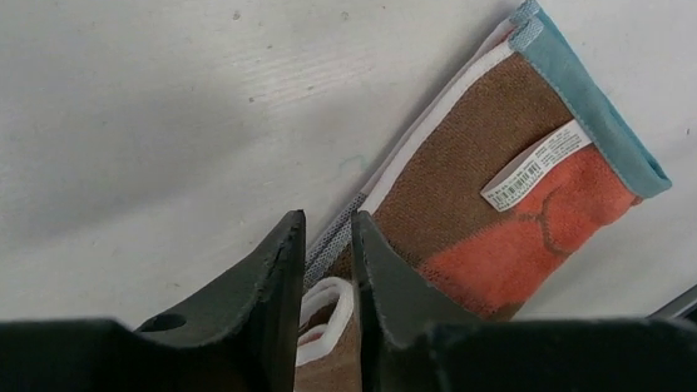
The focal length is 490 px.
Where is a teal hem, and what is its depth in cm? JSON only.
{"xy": [537, 40], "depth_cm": 20.0}
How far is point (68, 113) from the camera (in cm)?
15.4
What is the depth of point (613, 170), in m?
0.229
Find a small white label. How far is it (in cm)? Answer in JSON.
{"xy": [514, 182], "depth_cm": 22.5}
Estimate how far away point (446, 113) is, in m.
0.209
